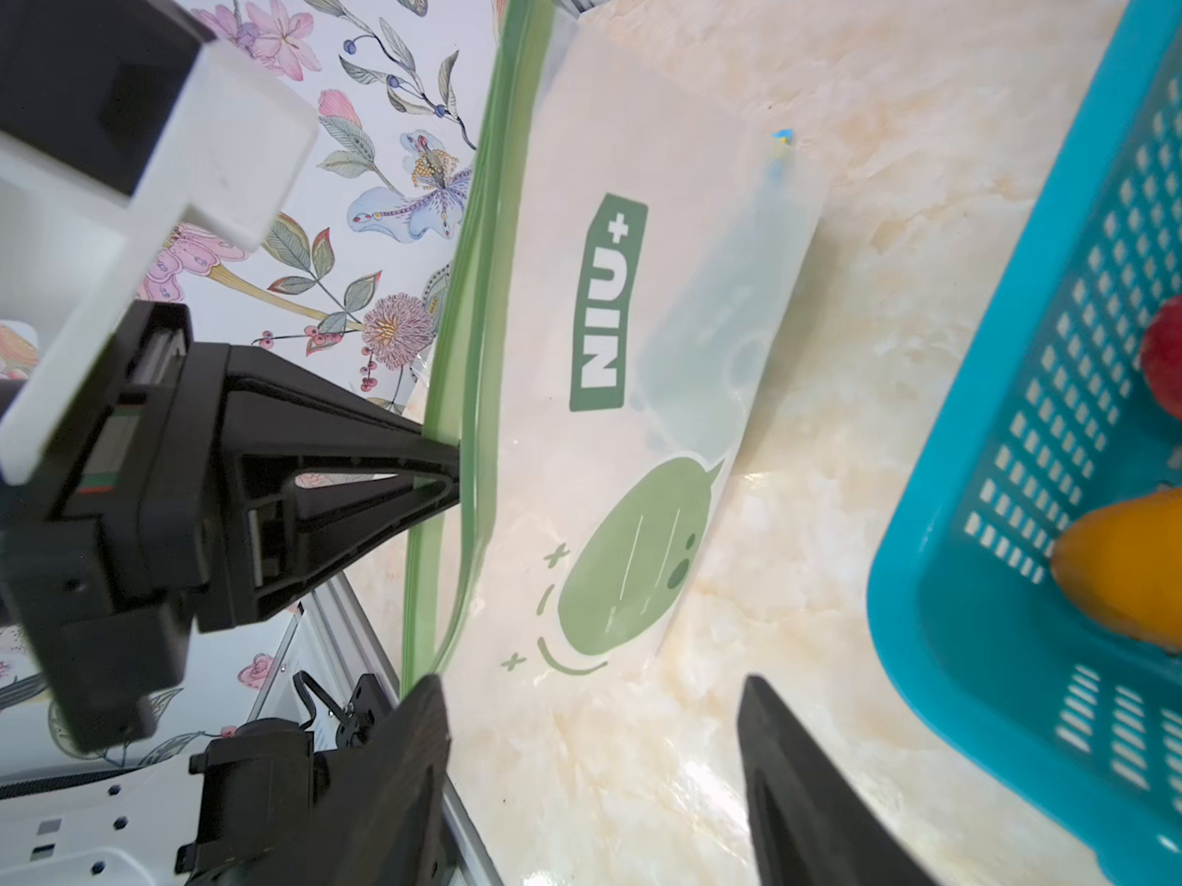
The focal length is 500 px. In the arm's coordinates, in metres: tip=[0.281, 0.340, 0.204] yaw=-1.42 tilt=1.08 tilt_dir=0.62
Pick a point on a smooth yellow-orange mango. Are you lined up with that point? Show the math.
Smooth yellow-orange mango: pixel (1154, 571)
Going straight down, the gripper lands at: (869, 696)
Gap right in the image: about 0.097 m
Gap up in the image: about 0.033 m
Image right, in the arm's axes = (cos(yaw), sin(yaw)) = (cos(-1.42), sin(-1.42)) = (0.150, -0.989)
Image up, in the arm's axes = (-sin(yaw), cos(yaw)) = (0.989, 0.150)
Move = gap right * image right + gap up * image up = 0.097 * (0.150, -0.989) + 0.033 * (0.989, 0.150) = (0.047, -0.091) m
New position = tip + move = (0.281, 0.340) + (0.047, -0.091) = (0.328, 0.249) m
Length of the move = sqrt(0.047^2 + (-0.091)^2) = 0.102 m
Lined up (within 0.02 m)? 0.102 >= 0.02, so no
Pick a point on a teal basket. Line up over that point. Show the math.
Teal basket: pixel (1168, 751)
Going straight down, the gripper lands at: (869, 696)
Gap right in the image: about 0.085 m
Gap up in the image: about -0.010 m
Image right, in the arm's axes = (cos(yaw), sin(yaw)) = (cos(-1.42), sin(-1.42)) = (0.150, -0.989)
Image up, in the arm's axes = (-sin(yaw), cos(yaw)) = (0.989, 0.150)
Move = gap right * image right + gap up * image up = 0.085 * (0.150, -0.989) + (-0.010) * (0.989, 0.150) = (0.003, -0.086) m
New position = tip + move = (0.281, 0.340) + (0.003, -0.086) = (0.284, 0.254) m
Length of the move = sqrt(0.003^2 + (-0.086)^2) = 0.086 m
Lined up before the move (within 0.02 m)? 0.086 >= 0.02, so no
